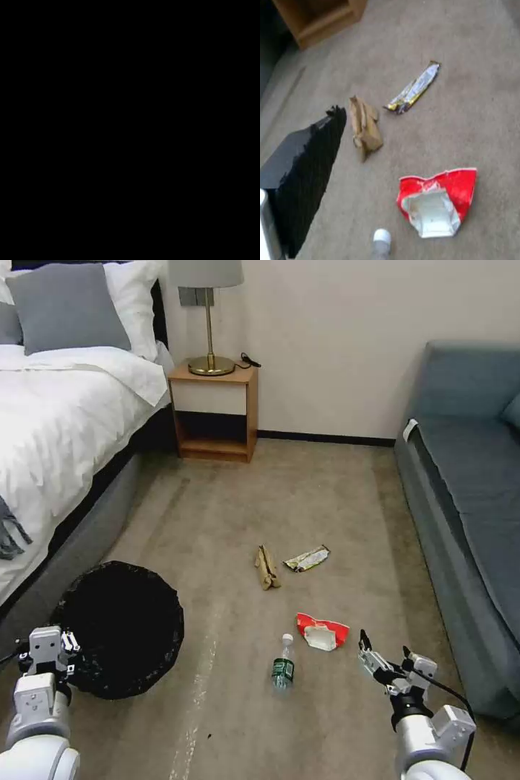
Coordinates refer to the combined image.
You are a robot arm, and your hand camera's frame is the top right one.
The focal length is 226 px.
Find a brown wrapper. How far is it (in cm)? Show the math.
Position in the image: (364, 128)
Endpoints: (352, 129), (378, 124)
Size in the image = √((378 − 352)² + (129 − 124)²) = 26 px
True size ≈ 7.0 cm
Depth = focal length × true size ÷ size in the image = 226 × 7.0 ÷ 26 = 60.8 cm
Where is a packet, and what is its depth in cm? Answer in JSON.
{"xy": [438, 202], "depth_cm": 38.8}
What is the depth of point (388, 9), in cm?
120.5
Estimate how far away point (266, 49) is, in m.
1.301
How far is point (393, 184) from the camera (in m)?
0.514
